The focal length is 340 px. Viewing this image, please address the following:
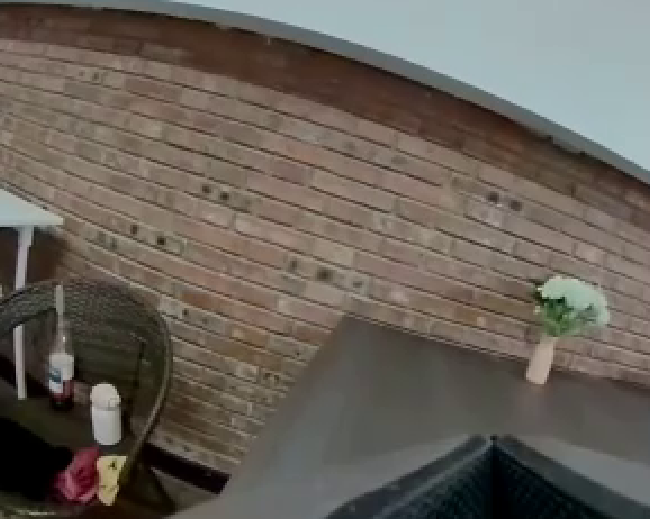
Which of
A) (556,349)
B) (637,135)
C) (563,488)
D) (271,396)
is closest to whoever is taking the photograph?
(563,488)

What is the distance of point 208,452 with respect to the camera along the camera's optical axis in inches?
43.90

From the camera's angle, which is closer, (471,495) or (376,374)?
(471,495)

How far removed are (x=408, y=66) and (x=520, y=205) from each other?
0.484 metres

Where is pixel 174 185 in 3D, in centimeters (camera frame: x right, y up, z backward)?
(-44.6, 20.9, -105.4)

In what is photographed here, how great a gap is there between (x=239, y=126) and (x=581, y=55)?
95.8 centimetres

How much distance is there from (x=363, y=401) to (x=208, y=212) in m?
0.727

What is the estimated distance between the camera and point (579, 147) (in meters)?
0.719

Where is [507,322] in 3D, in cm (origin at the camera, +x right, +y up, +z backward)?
(50.1, -18.6, -85.9)

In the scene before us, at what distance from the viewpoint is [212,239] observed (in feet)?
3.396

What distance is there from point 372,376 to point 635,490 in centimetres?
48.4

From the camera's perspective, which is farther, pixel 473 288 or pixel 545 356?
pixel 473 288

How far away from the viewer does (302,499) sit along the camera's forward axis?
1.017 ft

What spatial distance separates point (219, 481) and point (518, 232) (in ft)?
4.143

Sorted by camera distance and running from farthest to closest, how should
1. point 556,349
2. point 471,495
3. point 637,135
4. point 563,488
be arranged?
point 556,349 → point 637,135 → point 471,495 → point 563,488

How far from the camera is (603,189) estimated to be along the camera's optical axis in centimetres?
75.8

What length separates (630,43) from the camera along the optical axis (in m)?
0.583

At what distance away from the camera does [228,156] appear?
1.009 m

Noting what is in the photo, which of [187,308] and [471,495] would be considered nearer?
[471,495]

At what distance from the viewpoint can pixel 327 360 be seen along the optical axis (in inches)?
25.48

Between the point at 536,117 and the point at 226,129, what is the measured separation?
850 mm

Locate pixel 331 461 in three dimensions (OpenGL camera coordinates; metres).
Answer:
(-0.007, -0.229, -0.373)

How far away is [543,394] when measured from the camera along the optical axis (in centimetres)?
62.7
